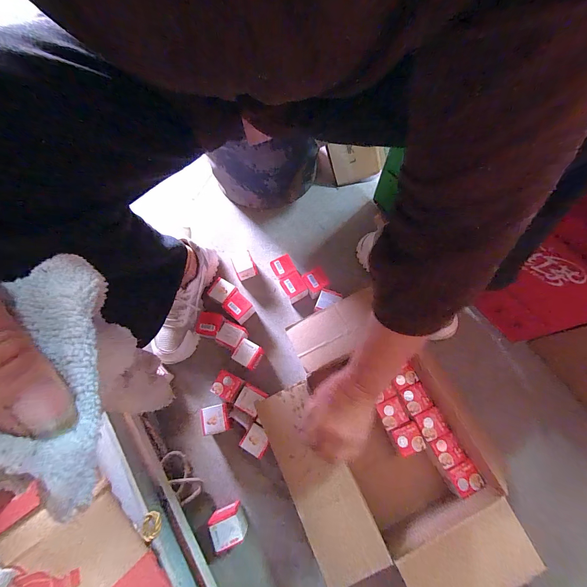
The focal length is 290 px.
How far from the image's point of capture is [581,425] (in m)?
0.51

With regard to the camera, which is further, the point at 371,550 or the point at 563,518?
the point at 563,518

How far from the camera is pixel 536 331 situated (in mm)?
504

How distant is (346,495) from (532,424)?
0.36 m

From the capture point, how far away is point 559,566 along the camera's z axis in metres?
0.44

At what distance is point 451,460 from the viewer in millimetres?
452

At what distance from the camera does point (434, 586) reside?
0.37 metres

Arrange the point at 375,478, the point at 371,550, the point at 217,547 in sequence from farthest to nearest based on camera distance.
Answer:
the point at 375,478 → the point at 217,547 → the point at 371,550

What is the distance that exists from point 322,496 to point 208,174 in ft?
2.27

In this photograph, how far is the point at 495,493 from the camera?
401 mm

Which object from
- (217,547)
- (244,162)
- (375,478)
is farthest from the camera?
(244,162)

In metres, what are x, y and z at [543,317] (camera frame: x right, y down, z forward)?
(0.406, 0.040, 0.478)

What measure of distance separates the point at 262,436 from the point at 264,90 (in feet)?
1.59

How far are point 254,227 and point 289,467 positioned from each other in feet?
1.56

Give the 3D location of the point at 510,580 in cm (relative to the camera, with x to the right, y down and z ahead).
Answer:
(27.6, 36.5, 37.4)

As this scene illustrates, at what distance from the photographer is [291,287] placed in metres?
0.57

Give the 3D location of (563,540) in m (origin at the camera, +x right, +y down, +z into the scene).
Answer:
(0.413, 0.377, 0.449)

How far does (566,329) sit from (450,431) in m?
0.24

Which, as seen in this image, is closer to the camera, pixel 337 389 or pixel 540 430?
pixel 337 389

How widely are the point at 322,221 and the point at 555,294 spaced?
16.86 inches

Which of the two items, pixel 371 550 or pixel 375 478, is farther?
pixel 375 478

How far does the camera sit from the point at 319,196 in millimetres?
683

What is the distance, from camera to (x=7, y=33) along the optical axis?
23.3 cm
